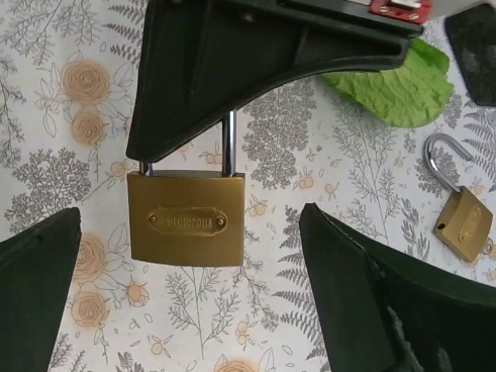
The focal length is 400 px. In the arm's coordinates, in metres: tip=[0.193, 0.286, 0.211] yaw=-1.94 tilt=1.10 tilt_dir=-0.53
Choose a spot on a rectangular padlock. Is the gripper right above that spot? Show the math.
Rectangular padlock: at (186, 219)
Going straight down, the gripper lands at: (164, 222)
Offset right in the picture ~ 0.010 m
Offset up in the picture ~ 0.001 m
Picture right, in the arm's axes = (cos(yaw), sin(yaw)) = (cos(-1.94), sin(-1.94)) = (-0.361, -0.933)
Picture up, in the arm's axes = (-sin(yaw), cos(yaw)) = (0.933, -0.361)
Move = offset right * picture right + offset up * picture up = 0.010 * (-0.361, -0.933) + 0.001 * (0.933, -0.361) = (-0.003, -0.010) m
New position = tip + move = (0.193, 0.286) + (-0.003, -0.010) = (0.190, 0.276) m
Length of the move = sqrt((-0.003)**2 + (-0.010)**2) = 0.010 m
Lined up (within 0.02 m)? 0.010 < 0.02, so yes
